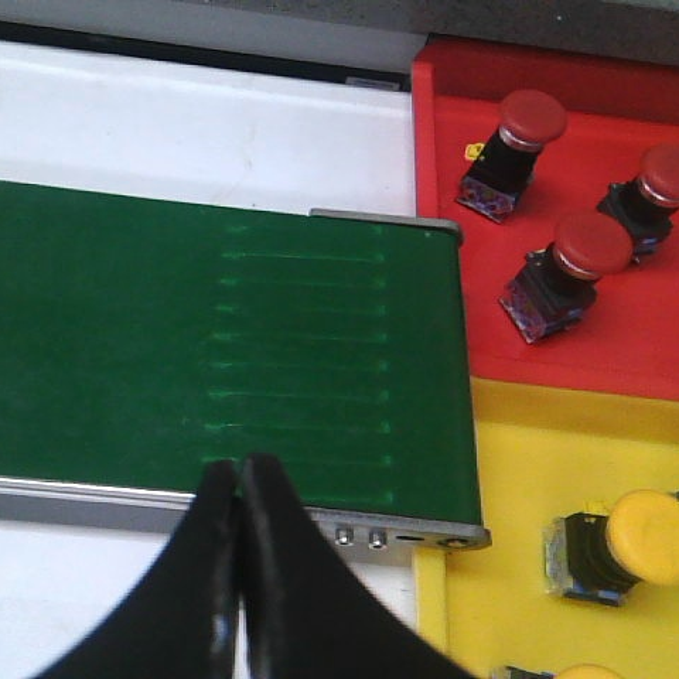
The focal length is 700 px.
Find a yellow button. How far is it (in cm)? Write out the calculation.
Position in the image: (650, 531)
Endpoints: (651, 491), (651, 583)
Span in the image = 583 - 491 = 92 px
True span: about 3.7 cm
Depth = focal length * true span / span in the image = 700 * 3.7 / 92 = 28.2 cm
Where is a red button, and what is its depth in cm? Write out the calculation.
Position in the image: (534, 116)
Endpoints: (501, 116), (566, 116)
Span in the image = 566 - 501 = 65 px
True span: about 3.5 cm
Depth = focal length * true span / span in the image = 700 * 3.5 / 65 = 37.7 cm
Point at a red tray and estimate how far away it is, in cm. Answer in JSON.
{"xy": [631, 347], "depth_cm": 40.5}
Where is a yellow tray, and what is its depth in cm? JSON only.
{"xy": [562, 451], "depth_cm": 37.2}
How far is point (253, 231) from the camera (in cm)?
34.6
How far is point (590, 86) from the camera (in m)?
0.476
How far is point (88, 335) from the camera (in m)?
0.312
